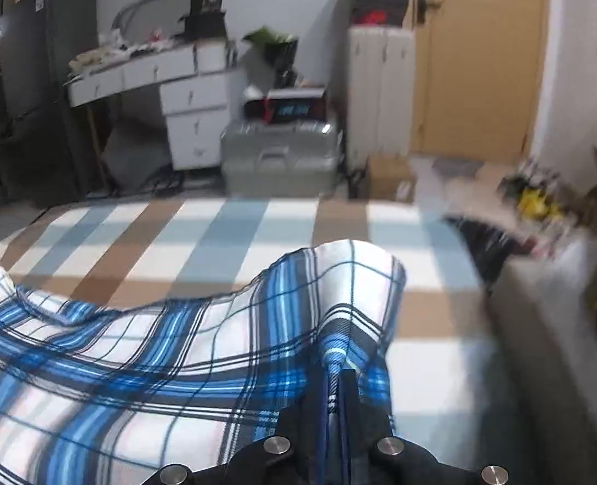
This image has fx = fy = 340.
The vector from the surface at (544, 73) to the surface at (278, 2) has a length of 1.56 m.
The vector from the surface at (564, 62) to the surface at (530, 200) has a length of 1.04 m.
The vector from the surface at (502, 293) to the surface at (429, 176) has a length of 1.53 m.
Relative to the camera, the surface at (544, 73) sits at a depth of 1.42 m.
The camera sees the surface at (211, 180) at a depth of 1.67 m.
